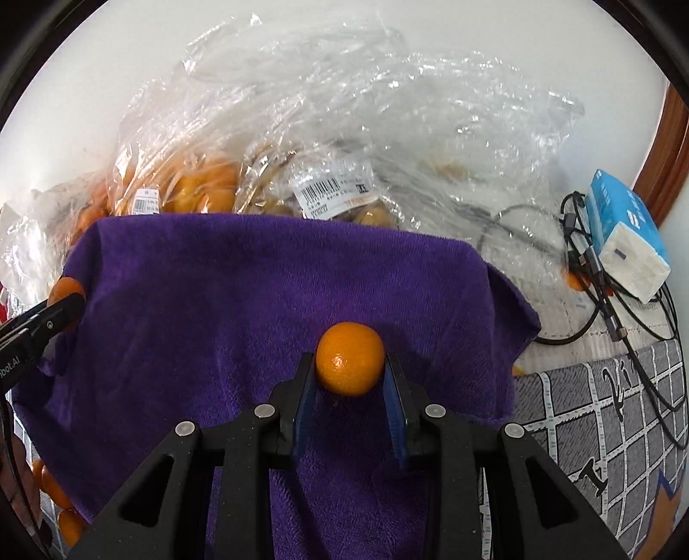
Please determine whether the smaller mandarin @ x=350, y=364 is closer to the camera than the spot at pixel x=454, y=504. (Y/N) N
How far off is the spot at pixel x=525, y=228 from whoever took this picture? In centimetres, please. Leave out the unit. 17.5
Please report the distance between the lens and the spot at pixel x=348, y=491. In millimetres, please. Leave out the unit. 94
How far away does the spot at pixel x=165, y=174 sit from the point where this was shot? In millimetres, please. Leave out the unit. 183
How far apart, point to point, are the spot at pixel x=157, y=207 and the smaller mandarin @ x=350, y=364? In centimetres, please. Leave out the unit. 19.9
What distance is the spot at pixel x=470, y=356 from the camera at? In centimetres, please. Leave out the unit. 10.1
